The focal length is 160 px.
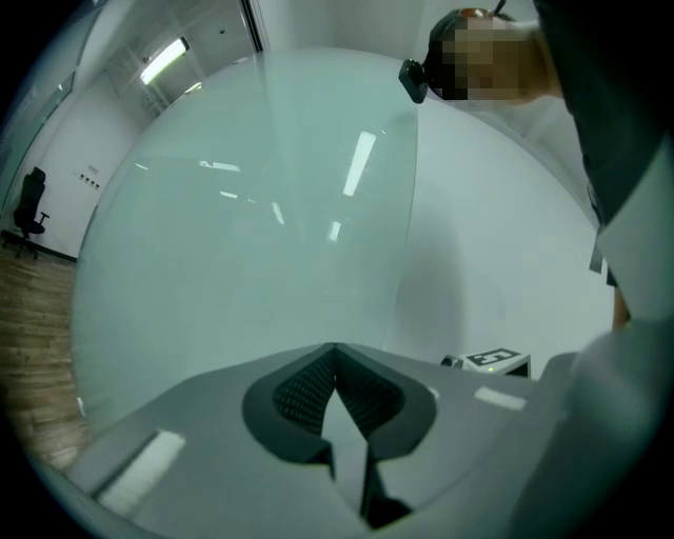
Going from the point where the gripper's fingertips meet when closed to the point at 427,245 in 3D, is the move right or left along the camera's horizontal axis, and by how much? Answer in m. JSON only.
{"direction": "right", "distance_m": 0.215}

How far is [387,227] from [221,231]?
17.24 inches

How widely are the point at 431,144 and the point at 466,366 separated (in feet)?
2.006

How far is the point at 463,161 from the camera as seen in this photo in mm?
393

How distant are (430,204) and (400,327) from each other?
12.88 inches

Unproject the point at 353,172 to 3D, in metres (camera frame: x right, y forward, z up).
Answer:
(0.050, 0.420, 0.279)

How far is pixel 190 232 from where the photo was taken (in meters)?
0.360

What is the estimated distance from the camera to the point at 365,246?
0.389m

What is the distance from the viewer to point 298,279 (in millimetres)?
375

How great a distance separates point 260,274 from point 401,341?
36.8 centimetres

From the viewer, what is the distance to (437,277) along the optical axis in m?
0.342

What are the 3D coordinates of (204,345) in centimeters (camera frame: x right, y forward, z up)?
(-36.0, 33.7, -21.4)

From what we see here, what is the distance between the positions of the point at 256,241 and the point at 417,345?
1.509 ft

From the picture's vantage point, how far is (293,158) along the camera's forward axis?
0.408 m

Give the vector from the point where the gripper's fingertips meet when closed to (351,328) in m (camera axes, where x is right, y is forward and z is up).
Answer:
(0.027, 0.252, -0.091)

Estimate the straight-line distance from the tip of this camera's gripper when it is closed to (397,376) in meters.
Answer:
0.055

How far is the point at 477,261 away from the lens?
0.339 m

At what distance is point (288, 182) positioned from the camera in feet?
1.306

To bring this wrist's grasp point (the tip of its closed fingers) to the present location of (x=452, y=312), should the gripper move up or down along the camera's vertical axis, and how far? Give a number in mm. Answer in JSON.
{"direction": "down", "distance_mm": 52}

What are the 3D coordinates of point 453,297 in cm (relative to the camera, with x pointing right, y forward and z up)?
(28.0, 32.8, -7.1)

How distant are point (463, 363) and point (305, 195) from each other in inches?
18.17

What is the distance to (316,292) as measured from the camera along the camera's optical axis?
373 millimetres
